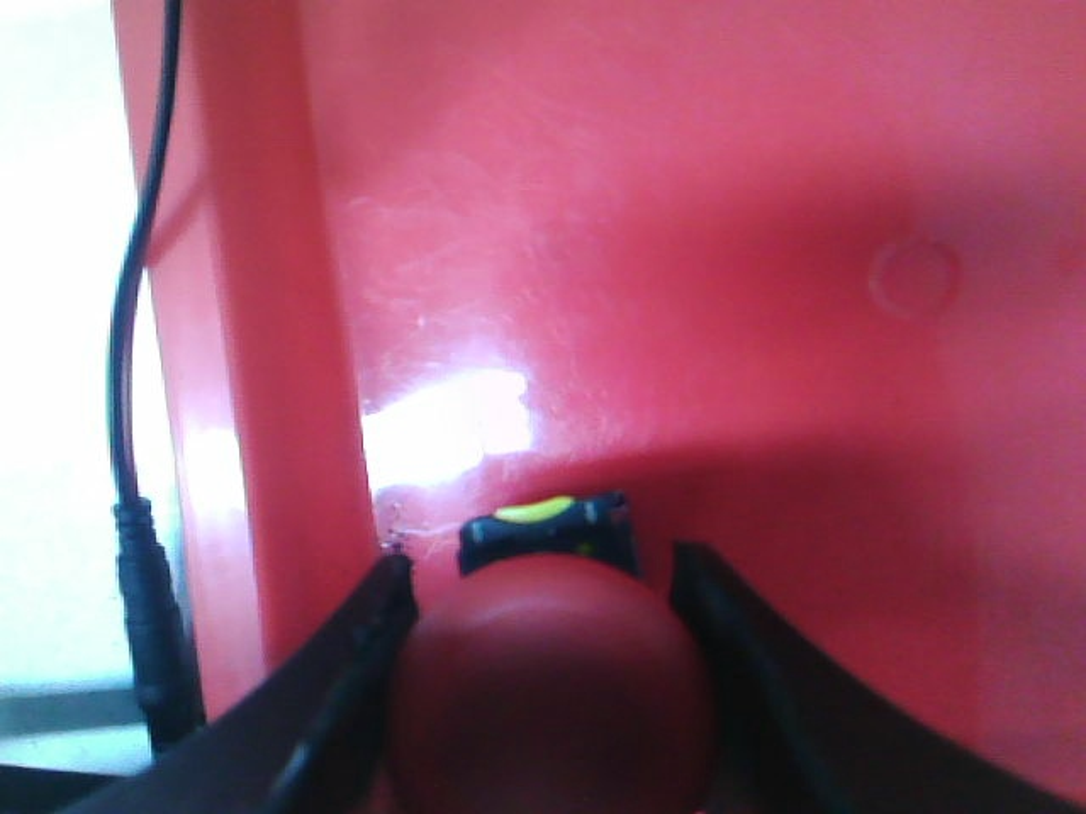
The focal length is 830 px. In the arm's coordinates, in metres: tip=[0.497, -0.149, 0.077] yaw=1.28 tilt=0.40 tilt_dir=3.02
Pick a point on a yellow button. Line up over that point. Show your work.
Yellow button: pixel (552, 507)
Spot straight below the gripper: (559, 616)
Offset right in the picture ≈ -0.002 m
Offset up in the picture ≈ 0.013 m
Picture right, in the arm's axes = (cos(yaw), sin(yaw)) = (cos(1.28), sin(1.28)) = (0.287, 0.958)
Picture up, in the arm's axes = (-sin(yaw), cos(yaw)) = (-0.958, 0.287)
Move = offset right · picture right + offset up · picture up = -0.002 · (0.287, 0.958) + 0.013 · (-0.958, 0.287) = (-0.013, 0.002) m
Target = tip + move = (0.497, -0.149) + (-0.013, 0.002) = (0.484, -0.147) m
Distance to move = √((-0.013)² + 0.002²) = 0.013 m
Already lined up (within 0.02 m)? 0.013 < 0.02, so yes
